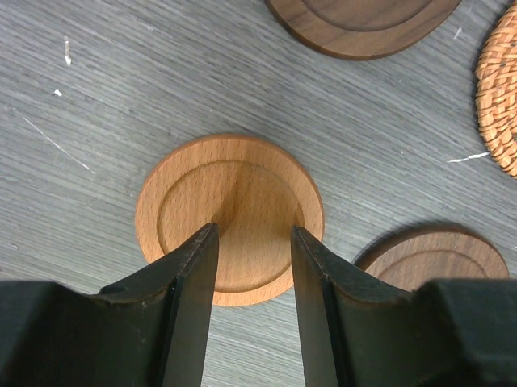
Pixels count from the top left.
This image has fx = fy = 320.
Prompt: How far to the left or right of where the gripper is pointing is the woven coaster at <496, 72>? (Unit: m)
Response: 0.102 right

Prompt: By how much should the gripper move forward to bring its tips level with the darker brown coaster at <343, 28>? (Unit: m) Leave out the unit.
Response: 0.047

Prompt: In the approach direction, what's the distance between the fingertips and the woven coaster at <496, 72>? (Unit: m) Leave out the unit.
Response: 0.041

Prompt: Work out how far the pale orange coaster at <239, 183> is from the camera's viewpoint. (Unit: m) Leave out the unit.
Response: 0.145

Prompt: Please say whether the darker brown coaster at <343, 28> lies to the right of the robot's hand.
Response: yes

